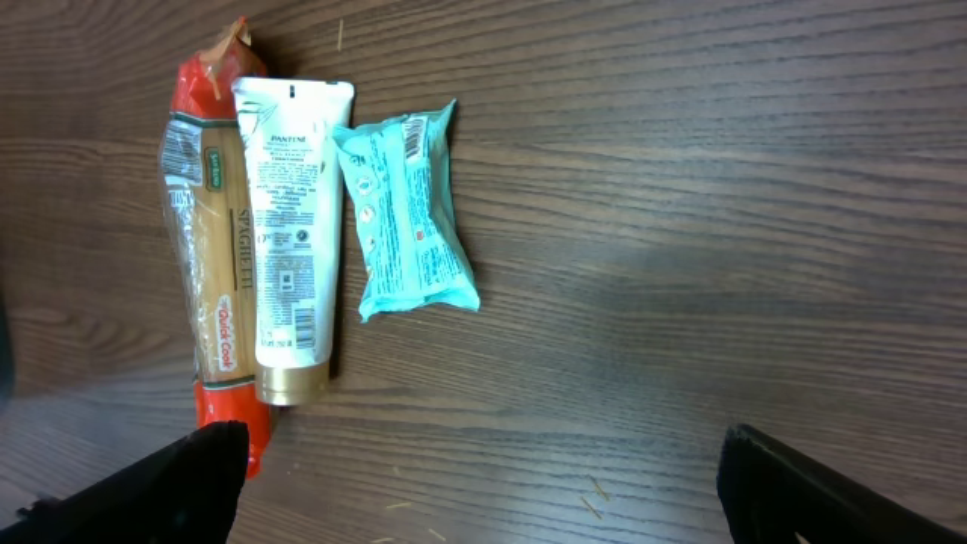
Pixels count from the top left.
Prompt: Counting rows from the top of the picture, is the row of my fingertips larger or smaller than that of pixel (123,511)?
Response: Smaller

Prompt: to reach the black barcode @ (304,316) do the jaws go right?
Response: No

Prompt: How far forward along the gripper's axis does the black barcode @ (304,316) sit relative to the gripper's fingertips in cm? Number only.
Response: 20.4

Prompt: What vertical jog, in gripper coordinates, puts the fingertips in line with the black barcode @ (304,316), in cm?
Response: down by 8.9

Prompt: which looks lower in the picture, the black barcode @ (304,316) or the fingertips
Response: The fingertips

